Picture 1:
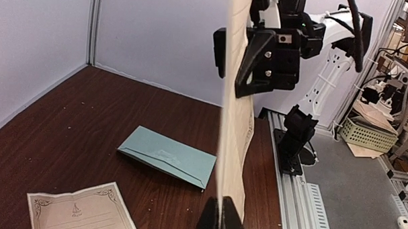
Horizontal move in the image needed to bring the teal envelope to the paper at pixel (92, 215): left.
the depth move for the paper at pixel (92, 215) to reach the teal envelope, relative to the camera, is farther
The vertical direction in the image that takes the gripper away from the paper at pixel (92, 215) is up.
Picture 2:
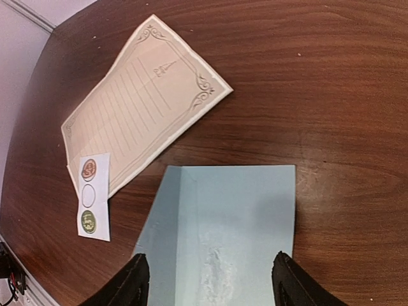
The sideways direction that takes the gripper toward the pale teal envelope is right.
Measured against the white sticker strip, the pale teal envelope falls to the right in the image.
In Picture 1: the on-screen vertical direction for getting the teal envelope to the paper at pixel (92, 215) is down
